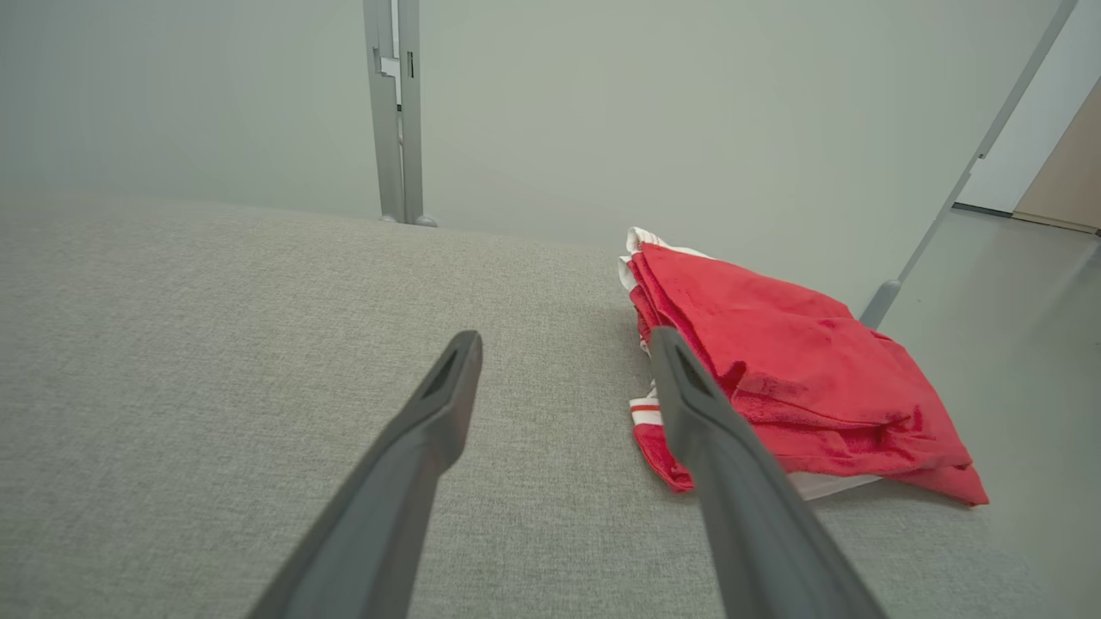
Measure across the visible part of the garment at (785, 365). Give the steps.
Physical size ≈ 25.0 cm
Edges: (631, 255), (977, 504)
Size in the image = √((977 − 631)² + (504 − 255)²) = 426 px
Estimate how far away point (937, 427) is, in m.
0.25
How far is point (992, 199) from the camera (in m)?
2.60
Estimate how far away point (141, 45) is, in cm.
60.2
